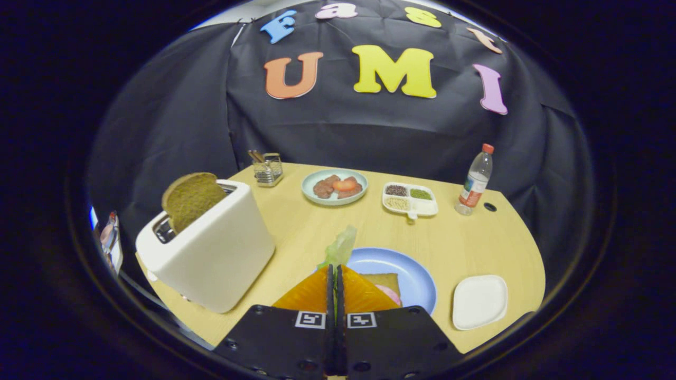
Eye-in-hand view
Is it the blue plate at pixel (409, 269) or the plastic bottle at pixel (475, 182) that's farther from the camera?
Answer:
the plastic bottle
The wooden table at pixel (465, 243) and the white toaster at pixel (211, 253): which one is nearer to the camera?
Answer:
the white toaster
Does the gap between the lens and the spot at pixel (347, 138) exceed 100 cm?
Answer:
no
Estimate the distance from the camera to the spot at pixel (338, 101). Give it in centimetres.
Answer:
63.1 cm
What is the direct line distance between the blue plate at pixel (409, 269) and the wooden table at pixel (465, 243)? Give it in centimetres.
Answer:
19.7 cm
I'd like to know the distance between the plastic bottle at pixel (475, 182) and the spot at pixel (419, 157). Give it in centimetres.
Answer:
36.8 cm
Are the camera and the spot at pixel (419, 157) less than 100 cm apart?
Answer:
yes
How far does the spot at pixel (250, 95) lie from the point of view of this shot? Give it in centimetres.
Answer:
64.0 cm
